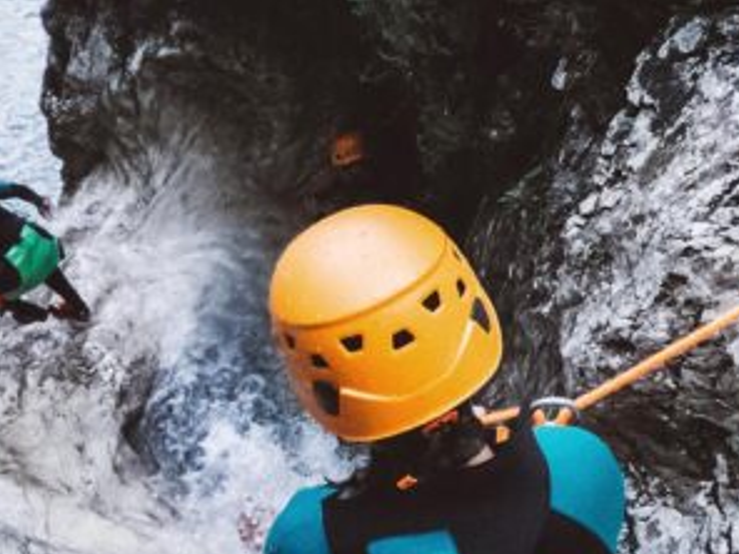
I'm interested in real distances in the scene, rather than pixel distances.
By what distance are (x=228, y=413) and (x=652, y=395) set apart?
12.1ft

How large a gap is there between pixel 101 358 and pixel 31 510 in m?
1.88

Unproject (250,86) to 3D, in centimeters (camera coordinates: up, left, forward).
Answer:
(116, 71, 723)

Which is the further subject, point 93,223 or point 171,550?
point 93,223

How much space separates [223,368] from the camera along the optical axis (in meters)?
6.72

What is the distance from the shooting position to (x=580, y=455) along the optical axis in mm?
2047

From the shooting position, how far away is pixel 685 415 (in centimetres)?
300

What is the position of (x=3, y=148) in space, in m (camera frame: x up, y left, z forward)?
(1.33, 3.74, 12.56)

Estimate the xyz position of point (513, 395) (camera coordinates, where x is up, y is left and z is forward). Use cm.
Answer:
(-38, -47, 377)

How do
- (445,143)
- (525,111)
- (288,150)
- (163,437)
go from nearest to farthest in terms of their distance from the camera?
1. (525,111)
2. (445,143)
3. (163,437)
4. (288,150)

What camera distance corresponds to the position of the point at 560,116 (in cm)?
391

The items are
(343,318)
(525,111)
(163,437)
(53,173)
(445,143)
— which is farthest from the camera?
(53,173)

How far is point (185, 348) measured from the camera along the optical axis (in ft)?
22.7

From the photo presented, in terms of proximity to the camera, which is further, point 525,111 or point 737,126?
point 525,111

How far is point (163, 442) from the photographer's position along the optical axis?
20.5ft

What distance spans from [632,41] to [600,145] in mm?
386

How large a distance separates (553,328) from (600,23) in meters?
1.05

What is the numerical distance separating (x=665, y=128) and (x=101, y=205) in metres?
5.99

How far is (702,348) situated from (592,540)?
1111 millimetres

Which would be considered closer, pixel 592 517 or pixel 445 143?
pixel 592 517

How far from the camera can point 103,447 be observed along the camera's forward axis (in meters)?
5.87

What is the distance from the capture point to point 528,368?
366 centimetres

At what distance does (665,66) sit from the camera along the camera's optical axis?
3.44 m
